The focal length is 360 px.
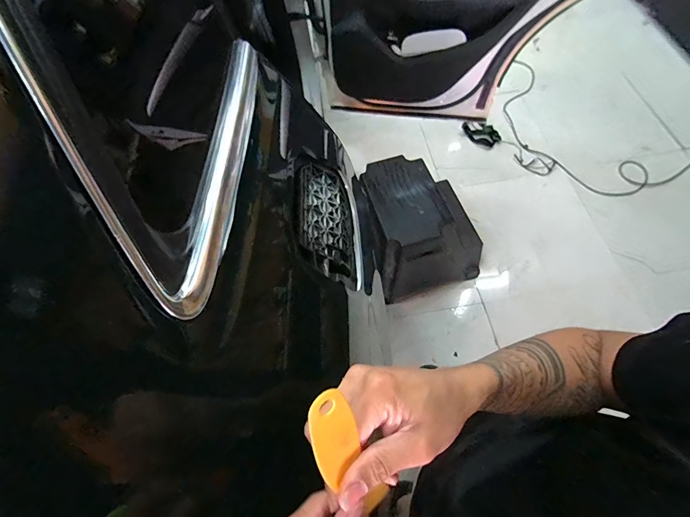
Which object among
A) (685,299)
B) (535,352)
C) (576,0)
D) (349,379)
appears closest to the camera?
(349,379)

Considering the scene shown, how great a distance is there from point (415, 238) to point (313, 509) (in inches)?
41.48

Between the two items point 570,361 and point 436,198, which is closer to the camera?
point 570,361

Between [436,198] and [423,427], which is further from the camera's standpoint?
[436,198]

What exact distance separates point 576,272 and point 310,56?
146.1 cm

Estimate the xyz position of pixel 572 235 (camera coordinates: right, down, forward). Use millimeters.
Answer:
(1045, -104, 1654)

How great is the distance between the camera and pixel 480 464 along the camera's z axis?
388 mm

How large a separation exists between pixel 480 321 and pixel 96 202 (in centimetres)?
146.4

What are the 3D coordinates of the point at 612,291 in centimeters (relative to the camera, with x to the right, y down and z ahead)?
(113.4, 14.0, 152.4)

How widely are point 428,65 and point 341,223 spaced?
102.3cm

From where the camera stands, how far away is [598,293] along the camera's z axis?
60.18 inches

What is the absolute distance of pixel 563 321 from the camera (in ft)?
4.906

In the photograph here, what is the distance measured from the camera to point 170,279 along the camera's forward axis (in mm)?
280

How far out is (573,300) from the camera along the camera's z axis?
1.529m

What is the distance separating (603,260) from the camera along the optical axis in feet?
5.241

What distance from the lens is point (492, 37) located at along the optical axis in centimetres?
116.9

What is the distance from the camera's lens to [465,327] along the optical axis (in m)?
1.461

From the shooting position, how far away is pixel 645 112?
1.872 meters

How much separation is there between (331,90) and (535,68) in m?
1.387

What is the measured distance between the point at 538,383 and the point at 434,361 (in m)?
1.137

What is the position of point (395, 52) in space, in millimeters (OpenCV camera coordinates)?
(171, -705, 1230)

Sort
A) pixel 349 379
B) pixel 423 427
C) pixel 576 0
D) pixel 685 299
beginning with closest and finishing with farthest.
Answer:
pixel 423 427 < pixel 349 379 < pixel 576 0 < pixel 685 299

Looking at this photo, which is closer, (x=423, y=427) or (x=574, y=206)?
(x=423, y=427)
